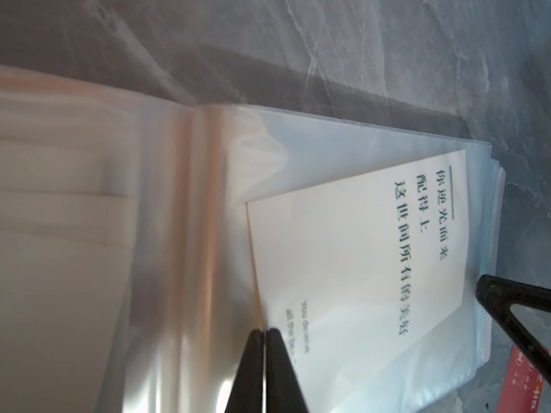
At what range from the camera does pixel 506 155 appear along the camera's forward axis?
23.1 cm

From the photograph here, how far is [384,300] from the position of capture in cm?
13.3

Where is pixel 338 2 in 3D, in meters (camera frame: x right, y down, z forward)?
(0.031, -0.094, 0.131)

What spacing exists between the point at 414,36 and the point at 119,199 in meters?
0.178

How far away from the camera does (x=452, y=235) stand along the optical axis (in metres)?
0.162

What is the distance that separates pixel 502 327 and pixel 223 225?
18.2 cm

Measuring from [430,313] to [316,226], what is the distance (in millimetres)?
97

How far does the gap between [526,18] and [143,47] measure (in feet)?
1.009

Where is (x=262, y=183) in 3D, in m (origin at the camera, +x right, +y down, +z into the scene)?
(-0.005, -0.007, 0.094)

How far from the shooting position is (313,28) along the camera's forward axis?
0.411ft

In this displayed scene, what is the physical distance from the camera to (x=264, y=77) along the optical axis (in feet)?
0.378

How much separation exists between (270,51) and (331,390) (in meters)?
0.136

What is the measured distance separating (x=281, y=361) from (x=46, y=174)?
7.8 cm

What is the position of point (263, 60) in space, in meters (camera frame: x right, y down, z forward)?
(-0.005, -0.058, 0.114)

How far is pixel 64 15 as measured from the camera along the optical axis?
8.0 cm

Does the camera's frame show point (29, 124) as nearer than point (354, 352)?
Yes

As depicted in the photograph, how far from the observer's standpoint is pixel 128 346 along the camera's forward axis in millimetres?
83

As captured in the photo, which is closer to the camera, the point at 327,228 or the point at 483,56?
the point at 327,228

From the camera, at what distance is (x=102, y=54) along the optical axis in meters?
0.086

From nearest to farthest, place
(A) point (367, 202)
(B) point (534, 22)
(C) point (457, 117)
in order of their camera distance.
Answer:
1. (A) point (367, 202)
2. (C) point (457, 117)
3. (B) point (534, 22)

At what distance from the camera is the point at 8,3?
0.240 feet

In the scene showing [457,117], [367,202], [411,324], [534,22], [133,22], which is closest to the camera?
[133,22]

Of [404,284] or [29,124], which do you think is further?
[404,284]
